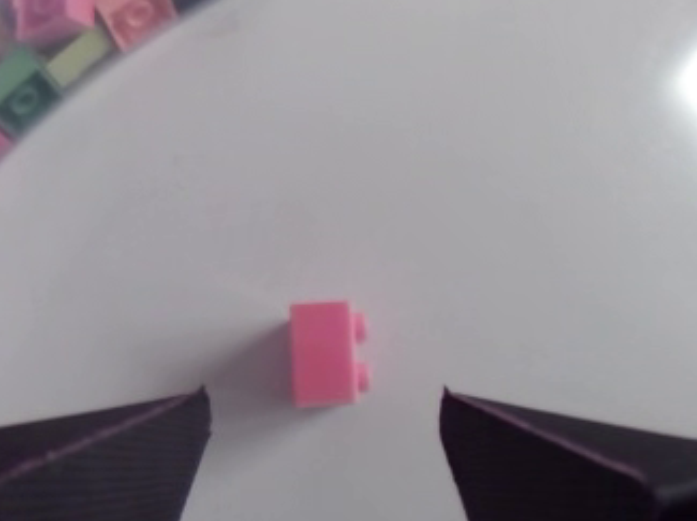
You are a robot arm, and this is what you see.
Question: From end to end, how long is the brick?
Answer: 3.2 centimeters.

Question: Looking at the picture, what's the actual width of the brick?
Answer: 2.1 centimeters.

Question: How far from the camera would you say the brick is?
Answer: 14.5 centimeters.

